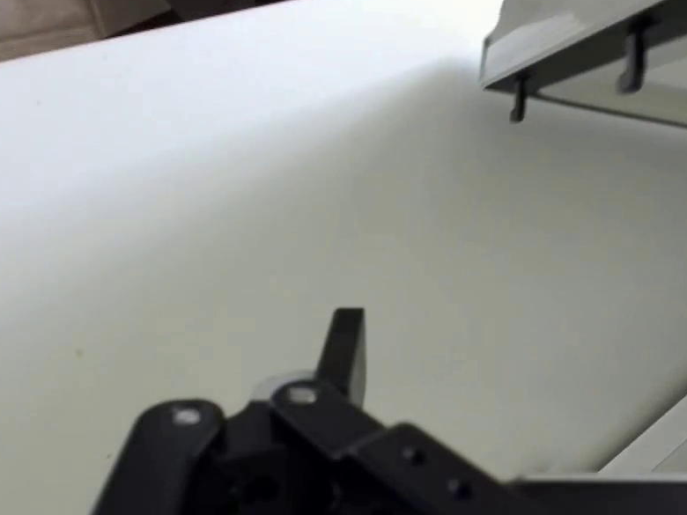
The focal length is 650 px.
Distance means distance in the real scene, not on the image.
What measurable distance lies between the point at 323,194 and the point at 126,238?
142mm

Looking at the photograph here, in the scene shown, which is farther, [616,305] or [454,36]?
[616,305]

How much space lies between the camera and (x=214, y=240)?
1.580ft

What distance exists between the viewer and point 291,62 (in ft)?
1.529

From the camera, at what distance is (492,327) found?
1.650 ft

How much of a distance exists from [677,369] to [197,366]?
387 mm

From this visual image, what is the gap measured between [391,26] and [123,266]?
257 mm

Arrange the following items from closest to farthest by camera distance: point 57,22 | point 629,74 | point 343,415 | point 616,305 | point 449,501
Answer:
point 449,501 → point 343,415 → point 629,74 → point 616,305 → point 57,22

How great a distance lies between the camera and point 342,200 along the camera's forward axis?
19.00 inches

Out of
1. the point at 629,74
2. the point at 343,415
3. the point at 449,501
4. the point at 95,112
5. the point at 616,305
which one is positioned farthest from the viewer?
the point at 616,305

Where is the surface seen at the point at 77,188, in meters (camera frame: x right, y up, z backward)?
(-0.181, 0.047, -0.471)

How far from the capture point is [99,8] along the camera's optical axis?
1.159m

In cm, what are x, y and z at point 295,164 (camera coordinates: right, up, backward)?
(-3.4, 6.8, -47.7)

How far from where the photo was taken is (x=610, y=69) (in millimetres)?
333

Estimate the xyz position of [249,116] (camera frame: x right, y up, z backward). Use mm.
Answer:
(-65, 100, -470)

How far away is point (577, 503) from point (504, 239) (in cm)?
42.0

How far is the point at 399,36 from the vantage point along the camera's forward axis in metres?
0.467

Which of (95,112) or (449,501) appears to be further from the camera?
(95,112)

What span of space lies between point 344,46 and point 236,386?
0.865ft

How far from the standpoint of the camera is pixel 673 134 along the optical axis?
490mm

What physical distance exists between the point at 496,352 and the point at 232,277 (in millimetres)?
212

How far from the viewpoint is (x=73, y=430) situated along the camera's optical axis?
495 mm
